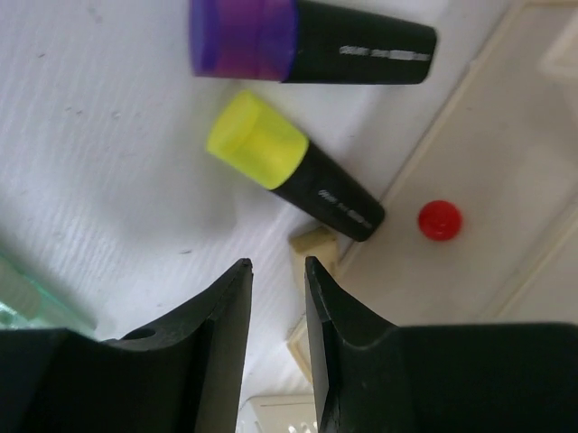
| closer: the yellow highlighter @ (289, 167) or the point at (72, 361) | The point at (72, 361) |
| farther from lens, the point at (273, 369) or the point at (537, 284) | The point at (273, 369) |
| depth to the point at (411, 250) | 17.8cm |
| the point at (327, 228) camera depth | 18.7cm |
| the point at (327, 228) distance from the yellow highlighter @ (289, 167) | 5.6cm |
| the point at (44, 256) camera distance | 12.9cm |
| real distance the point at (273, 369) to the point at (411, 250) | 12.1cm |
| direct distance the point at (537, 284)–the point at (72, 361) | 15.2cm |
